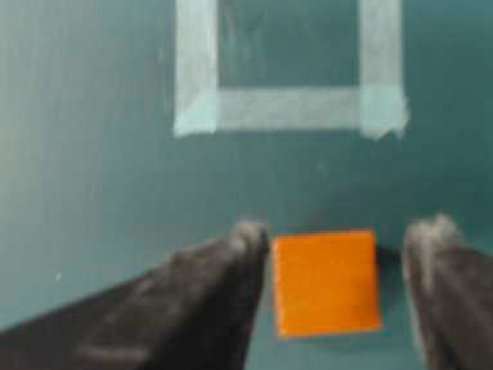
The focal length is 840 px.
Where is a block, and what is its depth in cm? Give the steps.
Pixel: (326, 281)
Endpoints: (275, 288), (376, 280)
Size in the image = √((376 − 275)² + (288 − 280)²) = 101 px
Physical size ≈ 2.4 cm
Depth = focal length × physical size / size in the image = 840 × 2.4 / 101 = 20.0 cm
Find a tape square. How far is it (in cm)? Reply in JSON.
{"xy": [282, 31], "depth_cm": 24.3}
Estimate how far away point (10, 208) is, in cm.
23.3
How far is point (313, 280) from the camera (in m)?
0.198
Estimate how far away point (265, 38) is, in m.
0.243
